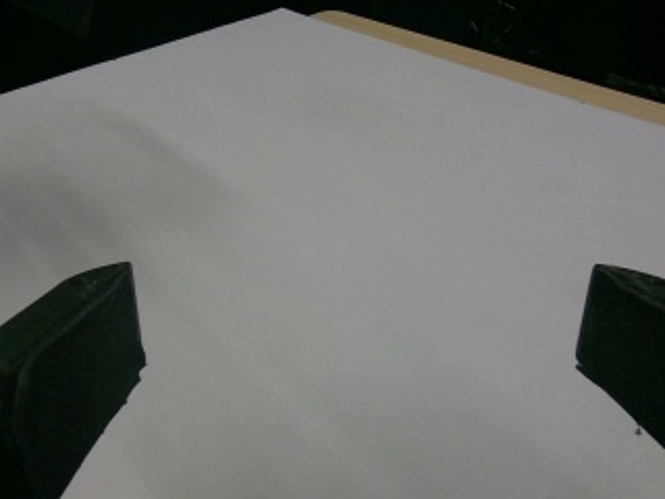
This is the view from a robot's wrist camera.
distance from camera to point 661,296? 7.6 centimetres or so.
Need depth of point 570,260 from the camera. Its depth is about 26.4 centimetres.
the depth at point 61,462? 6.0 centimetres.
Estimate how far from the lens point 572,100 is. Close to 40.7 centimetres.
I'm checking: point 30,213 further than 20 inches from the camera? No
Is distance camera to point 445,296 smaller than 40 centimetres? Yes
